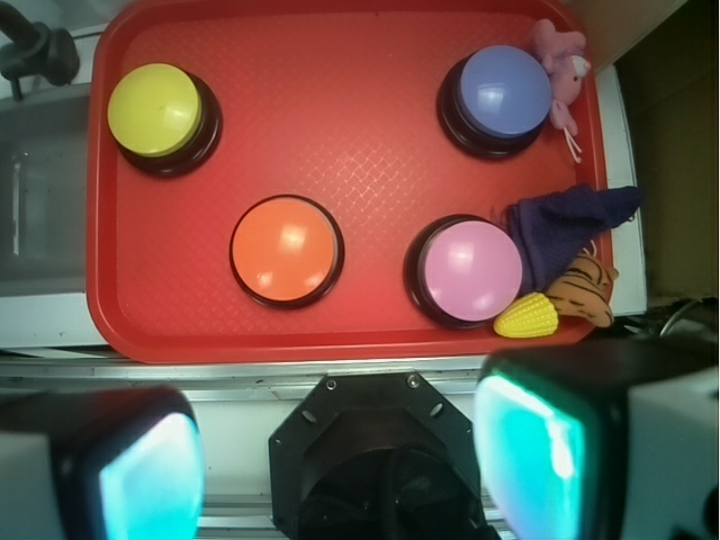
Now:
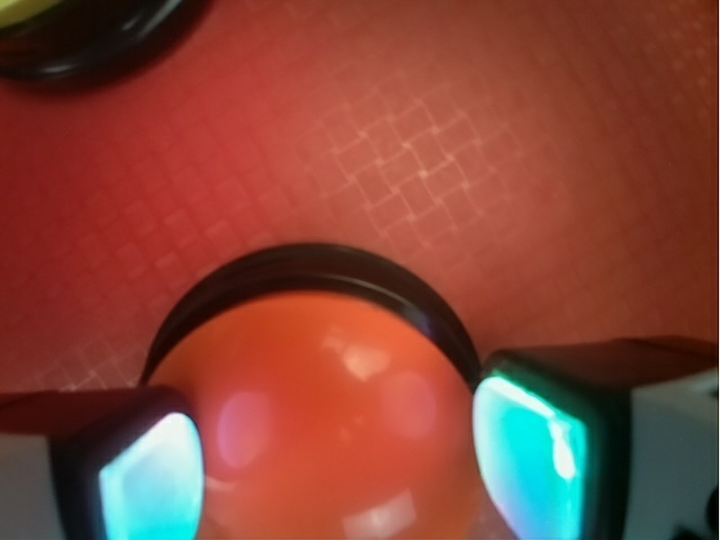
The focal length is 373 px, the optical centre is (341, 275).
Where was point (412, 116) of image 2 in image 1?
[293, 152]
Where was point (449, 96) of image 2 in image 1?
[303, 142]
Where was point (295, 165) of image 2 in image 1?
[261, 178]
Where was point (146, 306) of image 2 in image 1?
[223, 237]
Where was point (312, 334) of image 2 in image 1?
[273, 210]
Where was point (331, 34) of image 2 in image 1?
[261, 135]
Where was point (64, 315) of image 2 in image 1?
[195, 249]
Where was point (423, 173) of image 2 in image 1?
[302, 168]
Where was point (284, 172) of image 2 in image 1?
[258, 181]
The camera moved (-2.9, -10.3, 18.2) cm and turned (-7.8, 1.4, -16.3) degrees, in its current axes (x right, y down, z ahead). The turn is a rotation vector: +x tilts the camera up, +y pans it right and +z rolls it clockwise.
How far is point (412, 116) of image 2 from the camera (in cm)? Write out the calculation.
Same point in image 1: (293, 152)
Lens distortion: small
Corrected for the turn = (293, 152) rotated by (7.8, -1.4, 16.3) degrees = (327, 82)
Parallax in x = 327 - 412 = -85 px
Pixels from centre = 327 - 341 = -14 px
Depth = (focal length × move right - pixels from centre × move ahead) / parallax = (373 × (-2.9) - (-14) × 18.2) / (-85) = (-1081.7 - (-254.8)) / (-85) = -826.9 / (-85) = 9.7 cm
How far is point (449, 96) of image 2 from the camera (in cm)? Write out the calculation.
Same point in image 1: (303, 142)
Lens distortion: small
Corrected for the turn = (303, 142) rotated by (7.8, -1.4, 16.3) degrees = (340, 75)
Parallax in x = 340 - 449 = -109 px
Pixels from centre = 340 - 341 = -1 px
Depth = (focal length × move right - pixels from centre × move ahead) / parallax = (373 × (-2.9) - (-1) × 18.2) / (-109) = (-1081.7 - (-18.2)) / (-109) = -1063.5 / (-109) = 9.8 cm
